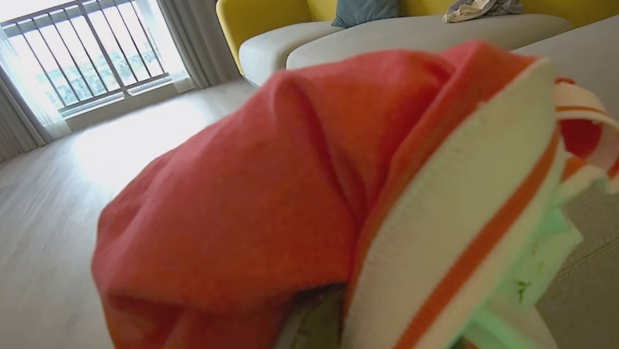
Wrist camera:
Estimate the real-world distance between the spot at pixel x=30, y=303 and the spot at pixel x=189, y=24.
about 2.61 metres

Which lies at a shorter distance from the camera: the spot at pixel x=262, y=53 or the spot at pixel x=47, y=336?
the spot at pixel x=47, y=336

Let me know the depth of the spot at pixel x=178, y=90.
about 3.49 metres

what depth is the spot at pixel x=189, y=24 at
about 3.28 metres

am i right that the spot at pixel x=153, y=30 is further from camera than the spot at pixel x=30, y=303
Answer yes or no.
yes

